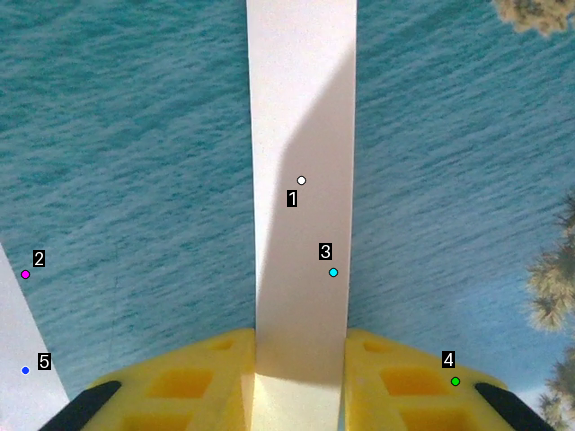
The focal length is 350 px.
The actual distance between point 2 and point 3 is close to 7 cm.
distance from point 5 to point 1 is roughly 8 cm
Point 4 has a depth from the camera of 6 cm.
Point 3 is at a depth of 9 cm.
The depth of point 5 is 8 cm.
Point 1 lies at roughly 8 cm from the camera.
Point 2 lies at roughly 8 cm from the camera.
